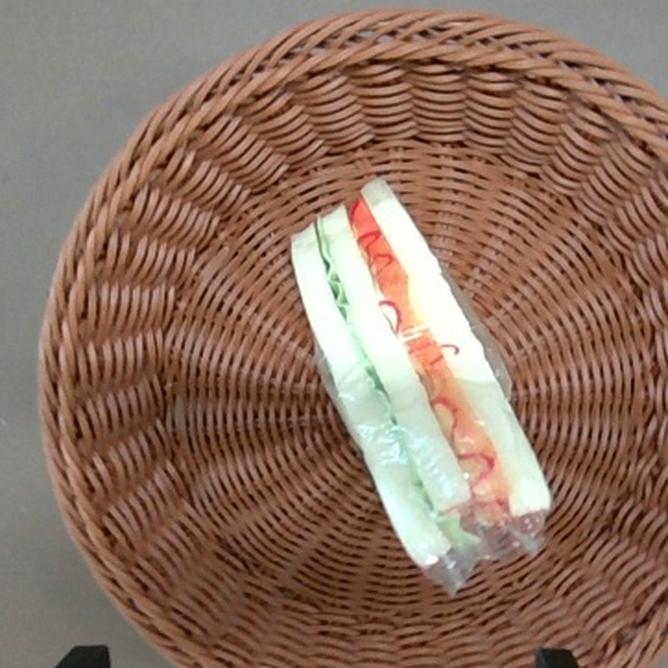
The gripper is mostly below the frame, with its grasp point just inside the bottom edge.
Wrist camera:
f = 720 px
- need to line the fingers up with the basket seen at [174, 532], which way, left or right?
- It's left for the basket seen at [174, 532].
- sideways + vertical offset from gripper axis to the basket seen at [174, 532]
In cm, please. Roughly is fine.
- The sideways and vertical offset from the gripper's axis to the basket seen at [174, 532] is 8 cm to the left and 2 cm down.
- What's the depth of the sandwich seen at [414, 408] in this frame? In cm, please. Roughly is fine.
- It's roughly 23 cm from the lens.
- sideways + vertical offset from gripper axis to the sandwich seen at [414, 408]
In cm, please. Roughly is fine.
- You'd move 2 cm to the right and 5 cm up.
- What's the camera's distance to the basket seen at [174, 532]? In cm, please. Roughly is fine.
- The depth is 32 cm.
